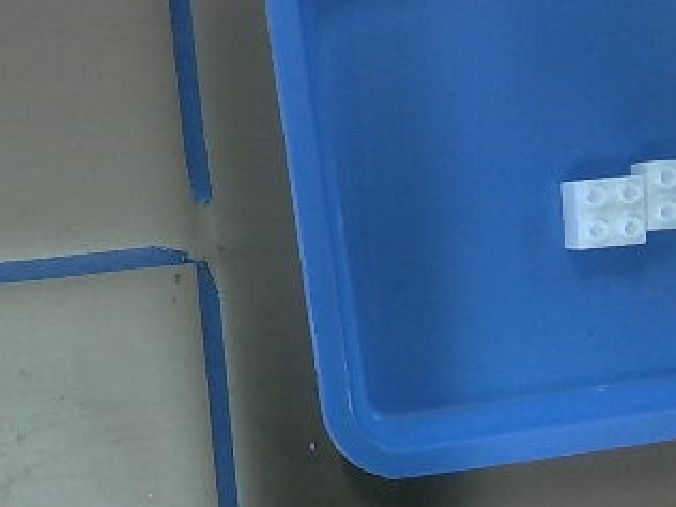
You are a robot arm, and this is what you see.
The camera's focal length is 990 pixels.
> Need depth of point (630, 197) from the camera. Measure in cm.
48.8 centimeters
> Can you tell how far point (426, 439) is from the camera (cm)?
47.8 centimeters
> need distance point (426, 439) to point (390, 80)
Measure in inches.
6.8 inches
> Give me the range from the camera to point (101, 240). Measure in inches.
18.8 inches
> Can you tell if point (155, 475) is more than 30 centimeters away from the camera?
Yes
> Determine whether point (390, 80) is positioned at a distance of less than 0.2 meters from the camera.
No
